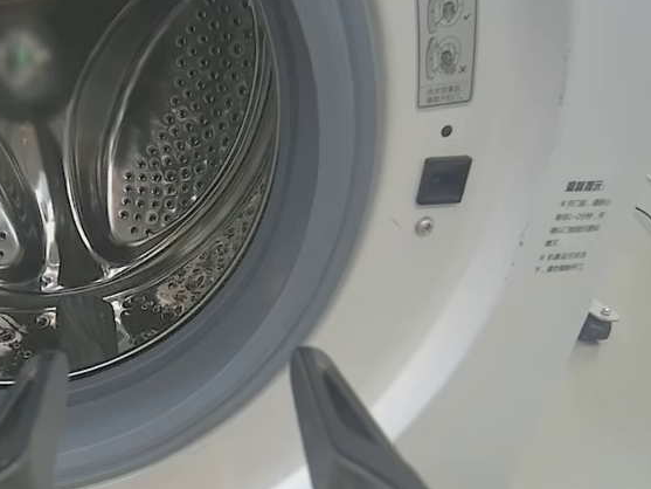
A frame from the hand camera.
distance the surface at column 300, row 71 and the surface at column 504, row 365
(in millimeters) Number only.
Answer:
191
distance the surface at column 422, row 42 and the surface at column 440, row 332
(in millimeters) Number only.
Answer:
134
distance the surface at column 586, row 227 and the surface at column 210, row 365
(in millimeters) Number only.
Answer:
185
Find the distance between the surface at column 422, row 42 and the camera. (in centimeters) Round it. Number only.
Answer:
24
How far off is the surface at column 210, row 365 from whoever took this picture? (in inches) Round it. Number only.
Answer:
11
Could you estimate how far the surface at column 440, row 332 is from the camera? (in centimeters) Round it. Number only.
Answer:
30
